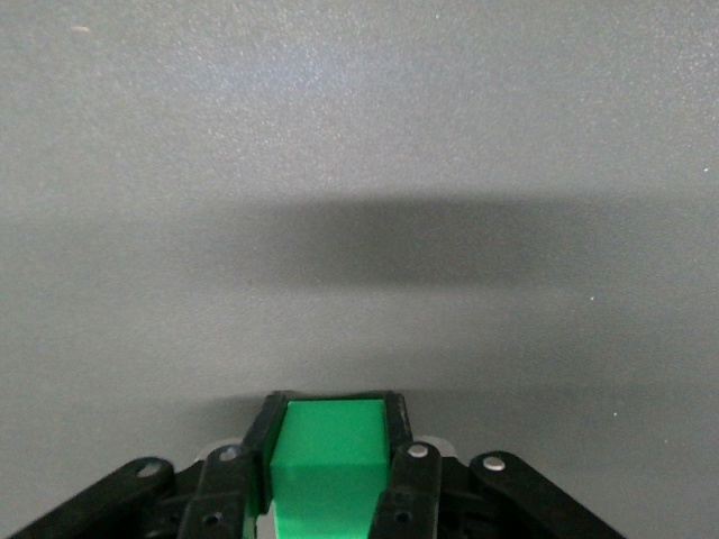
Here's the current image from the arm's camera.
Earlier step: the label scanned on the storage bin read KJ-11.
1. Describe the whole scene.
A black gripper at the bottom of the view holds a bright green block between its fingers. Behind it is a plain grey surface with a fine speckled texture and a few tiny light specks. A soft dark shadow stretches across the middle of the surface.
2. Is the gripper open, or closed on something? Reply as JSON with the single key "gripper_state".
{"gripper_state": "closed on something"}
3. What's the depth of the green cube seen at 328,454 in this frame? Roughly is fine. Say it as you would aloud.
thirteen centimetres
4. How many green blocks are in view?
There is one green block in view.
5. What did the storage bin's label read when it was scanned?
It read KJ-11.
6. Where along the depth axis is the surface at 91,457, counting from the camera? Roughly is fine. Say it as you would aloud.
sixteen centimetres
